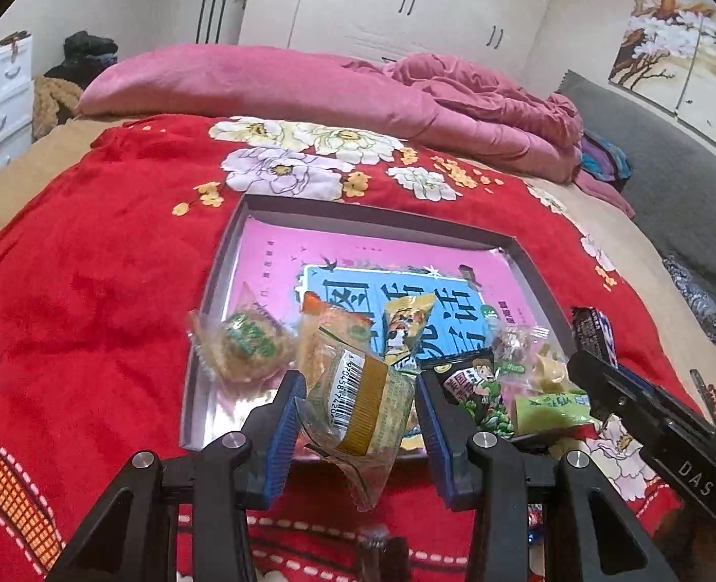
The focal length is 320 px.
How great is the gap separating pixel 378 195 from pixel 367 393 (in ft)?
0.990

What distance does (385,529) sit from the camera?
0.139 m

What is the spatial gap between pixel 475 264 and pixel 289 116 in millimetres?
419

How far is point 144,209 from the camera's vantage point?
0.859ft

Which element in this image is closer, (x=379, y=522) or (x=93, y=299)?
(x=379, y=522)

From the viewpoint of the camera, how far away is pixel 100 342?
0.556 feet

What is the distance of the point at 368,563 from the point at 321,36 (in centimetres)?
274.6

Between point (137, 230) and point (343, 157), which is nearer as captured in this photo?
point (137, 230)

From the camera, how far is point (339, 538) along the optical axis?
5.14 inches

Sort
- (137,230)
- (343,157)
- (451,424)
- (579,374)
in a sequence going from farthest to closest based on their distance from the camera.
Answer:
1. (343,157)
2. (137,230)
3. (579,374)
4. (451,424)

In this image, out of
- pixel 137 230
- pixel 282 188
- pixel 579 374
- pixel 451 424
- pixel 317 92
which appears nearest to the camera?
pixel 451 424

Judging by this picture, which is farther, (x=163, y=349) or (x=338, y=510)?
(x=163, y=349)

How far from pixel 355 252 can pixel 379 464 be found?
0.221m

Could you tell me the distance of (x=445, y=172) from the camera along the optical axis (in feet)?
1.561

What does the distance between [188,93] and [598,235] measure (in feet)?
3.143

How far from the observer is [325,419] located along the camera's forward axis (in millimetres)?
94

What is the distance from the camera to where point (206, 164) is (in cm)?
33.9

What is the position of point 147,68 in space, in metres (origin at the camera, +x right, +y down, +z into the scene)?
(-0.452, -0.478, 0.438)

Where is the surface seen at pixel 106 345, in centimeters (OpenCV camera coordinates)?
(-17.7, 3.7, 17.0)

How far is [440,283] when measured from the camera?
0.968 ft

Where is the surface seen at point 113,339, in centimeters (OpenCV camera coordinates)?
(-17.3, 3.3, 17.4)

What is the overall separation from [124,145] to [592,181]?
158.7 cm

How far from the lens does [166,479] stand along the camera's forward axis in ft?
0.200
